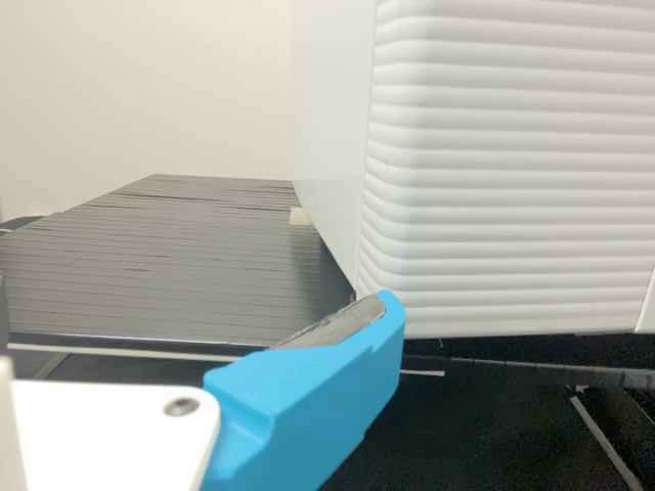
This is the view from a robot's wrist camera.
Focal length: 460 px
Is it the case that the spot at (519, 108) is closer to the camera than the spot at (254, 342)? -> yes
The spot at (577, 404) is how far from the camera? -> 48cm
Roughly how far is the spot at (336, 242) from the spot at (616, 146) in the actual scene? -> 16cm
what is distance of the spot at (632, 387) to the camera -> 27cm
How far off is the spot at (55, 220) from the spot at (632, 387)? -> 58cm
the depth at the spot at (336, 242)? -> 30cm
